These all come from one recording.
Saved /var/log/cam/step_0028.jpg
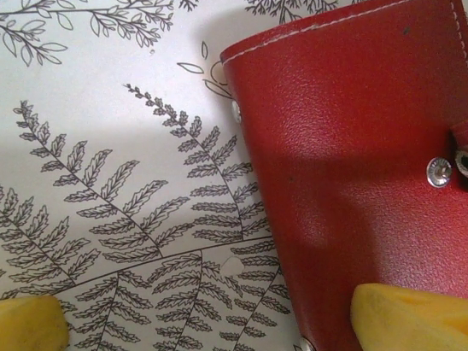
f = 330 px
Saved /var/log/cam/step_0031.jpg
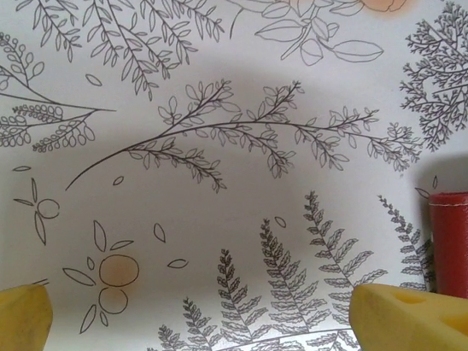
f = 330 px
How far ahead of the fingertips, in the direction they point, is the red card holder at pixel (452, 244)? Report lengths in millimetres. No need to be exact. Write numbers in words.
twenty-eight millimetres
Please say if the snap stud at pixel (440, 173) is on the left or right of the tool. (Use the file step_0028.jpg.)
right
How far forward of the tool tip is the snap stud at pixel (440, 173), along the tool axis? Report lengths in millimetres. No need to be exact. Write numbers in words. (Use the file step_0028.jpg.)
fifteen millimetres
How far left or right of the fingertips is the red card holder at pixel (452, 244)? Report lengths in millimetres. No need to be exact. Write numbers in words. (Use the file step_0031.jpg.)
right eighty-eight millimetres
